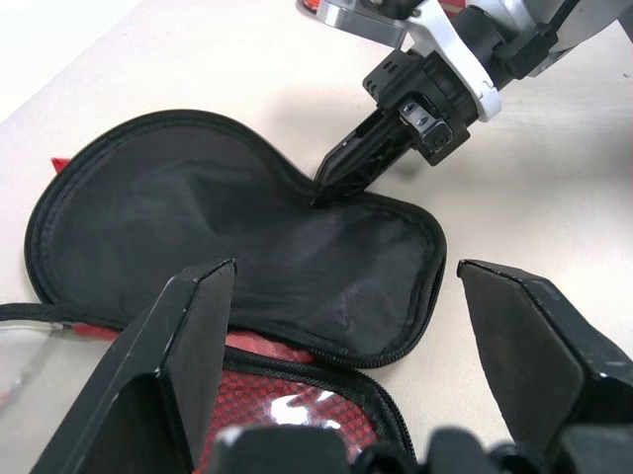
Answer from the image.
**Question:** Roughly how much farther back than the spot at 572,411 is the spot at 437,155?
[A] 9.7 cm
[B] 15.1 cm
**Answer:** B

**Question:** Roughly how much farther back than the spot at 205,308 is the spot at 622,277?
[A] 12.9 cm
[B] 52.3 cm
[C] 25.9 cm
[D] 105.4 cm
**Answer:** A

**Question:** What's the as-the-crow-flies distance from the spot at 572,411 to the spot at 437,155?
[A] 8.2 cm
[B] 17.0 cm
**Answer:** B

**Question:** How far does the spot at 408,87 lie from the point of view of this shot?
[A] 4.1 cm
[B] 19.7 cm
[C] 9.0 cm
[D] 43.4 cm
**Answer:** B

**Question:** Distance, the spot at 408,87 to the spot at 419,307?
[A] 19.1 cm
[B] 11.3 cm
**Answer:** B

